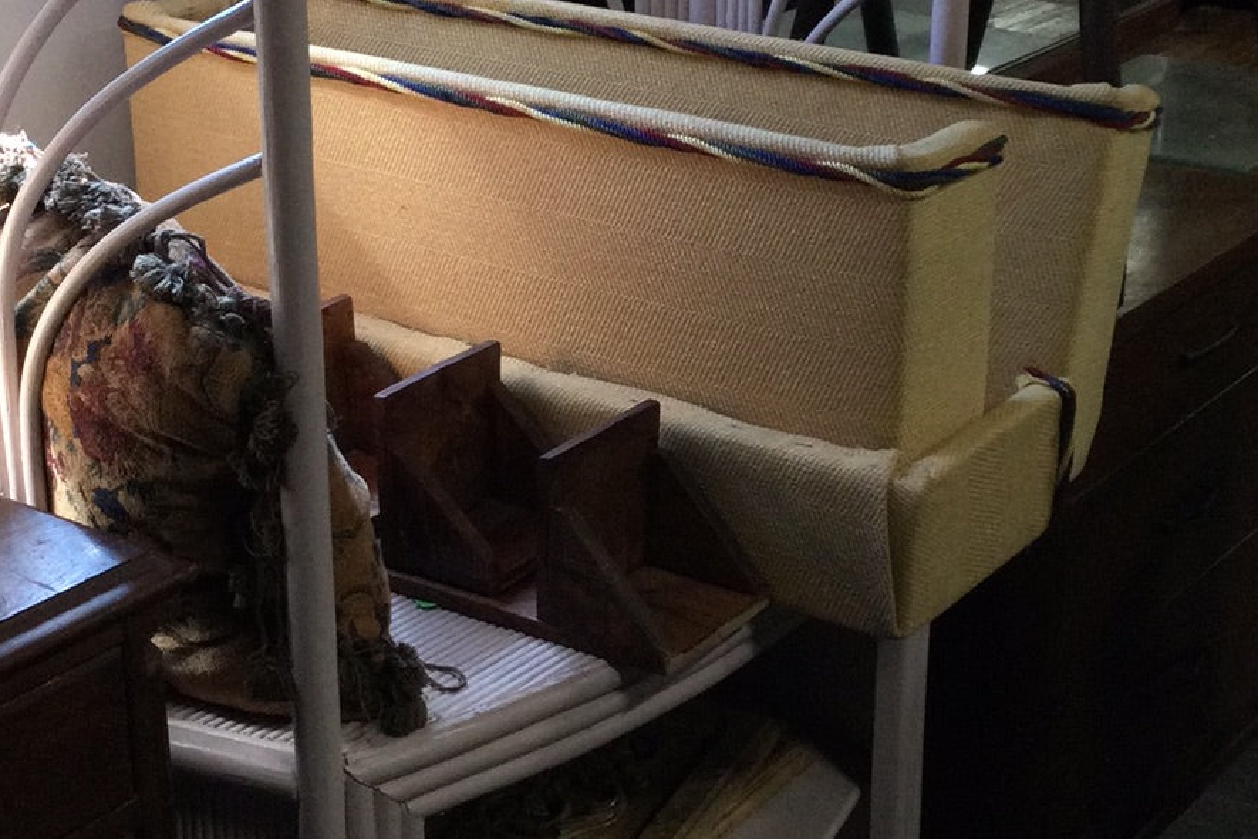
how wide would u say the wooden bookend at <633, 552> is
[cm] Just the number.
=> 13
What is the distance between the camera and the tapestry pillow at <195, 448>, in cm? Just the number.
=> 155
